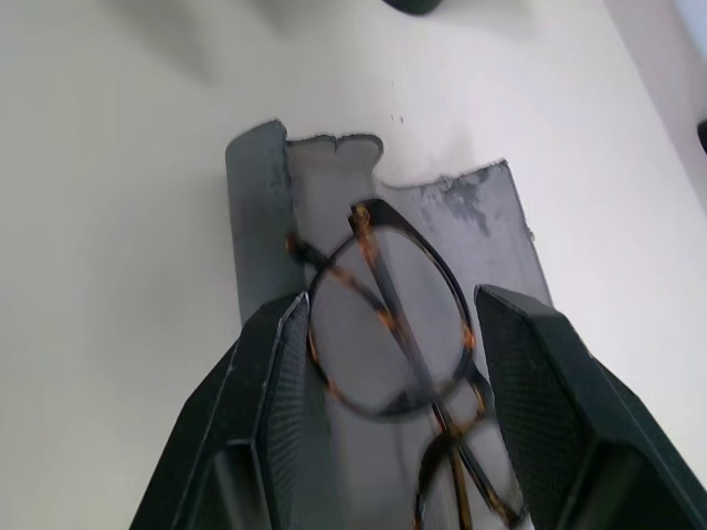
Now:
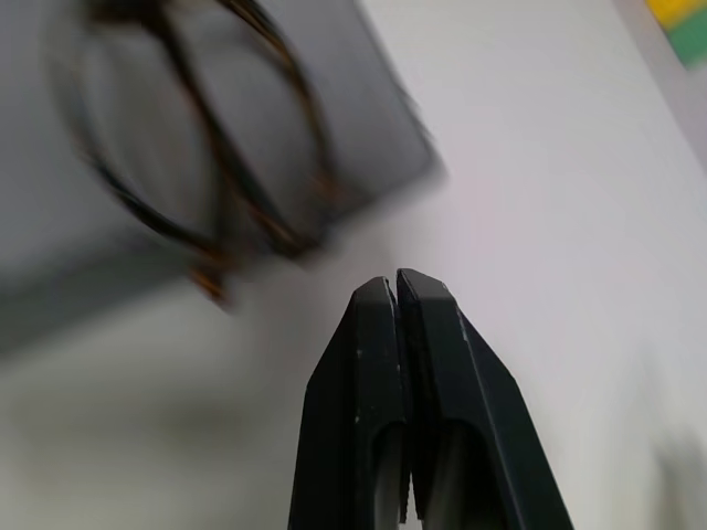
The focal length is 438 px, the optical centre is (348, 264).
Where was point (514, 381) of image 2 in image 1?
on the gripper
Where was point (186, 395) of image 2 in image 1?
out of view
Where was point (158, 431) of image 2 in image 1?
out of view
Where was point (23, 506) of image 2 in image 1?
out of view
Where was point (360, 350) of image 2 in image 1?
on the gripper
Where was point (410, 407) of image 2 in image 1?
on the gripper
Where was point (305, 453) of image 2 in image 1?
on the gripper
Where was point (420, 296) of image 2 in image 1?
on the gripper
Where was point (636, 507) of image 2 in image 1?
out of view
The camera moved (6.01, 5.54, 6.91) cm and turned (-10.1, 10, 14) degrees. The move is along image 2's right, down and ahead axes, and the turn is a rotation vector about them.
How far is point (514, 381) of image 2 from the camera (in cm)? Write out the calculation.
Same point in image 1: it moves with the camera, so can't triangulate
Depth by eye ~ 6.5 cm
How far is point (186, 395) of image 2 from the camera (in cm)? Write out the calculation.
Same point in image 1: out of view, so can't triangulate
Depth by eye ~ 8.8 cm
